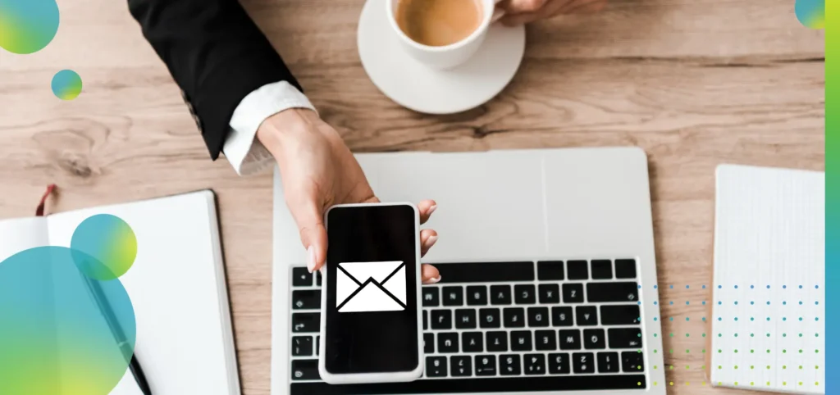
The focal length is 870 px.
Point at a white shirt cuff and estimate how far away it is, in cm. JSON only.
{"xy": [251, 121], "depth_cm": 71.5}
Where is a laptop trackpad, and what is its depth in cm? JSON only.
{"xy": [468, 200], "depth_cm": 73.5}
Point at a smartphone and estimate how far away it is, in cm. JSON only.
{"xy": [372, 295], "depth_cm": 63.1}
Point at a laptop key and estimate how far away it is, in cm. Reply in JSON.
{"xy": [486, 272], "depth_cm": 71.8}
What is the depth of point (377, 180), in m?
0.739
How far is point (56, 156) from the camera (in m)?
0.757
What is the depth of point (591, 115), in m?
0.757
